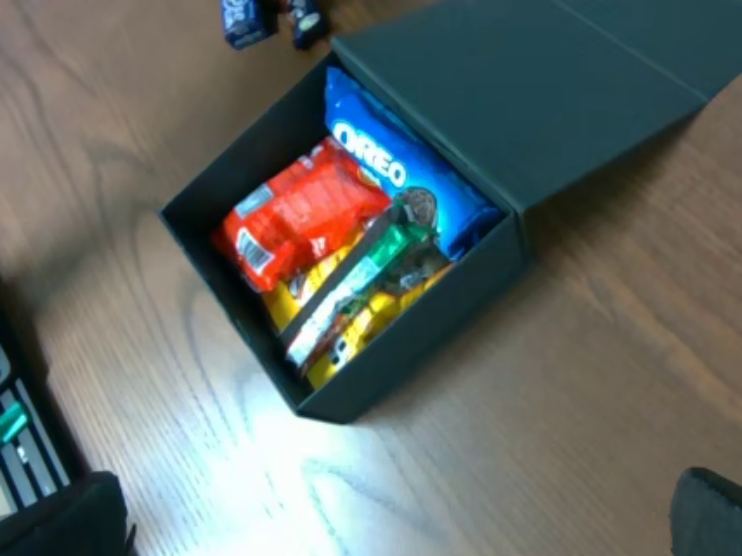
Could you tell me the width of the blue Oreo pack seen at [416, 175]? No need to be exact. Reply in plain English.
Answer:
The width of the blue Oreo pack seen at [416, 175] is 37 millimetres.
